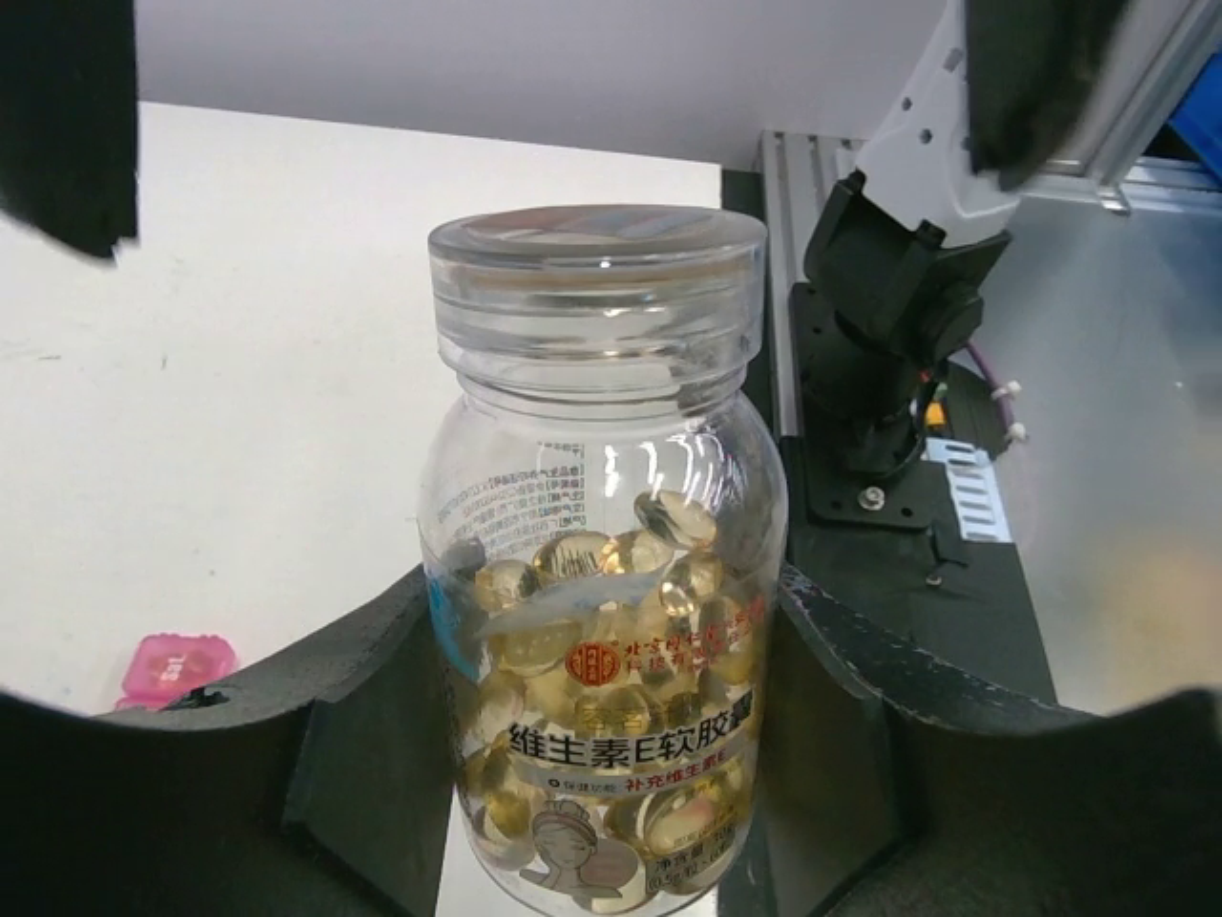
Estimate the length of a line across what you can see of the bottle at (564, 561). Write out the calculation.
Physical size: about 4.9 cm
Endpoints: (424, 561), (778, 561)
Size in the image = 778 - 424 = 354 px
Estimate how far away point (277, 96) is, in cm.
68.4
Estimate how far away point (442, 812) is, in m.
0.117
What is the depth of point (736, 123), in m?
0.662
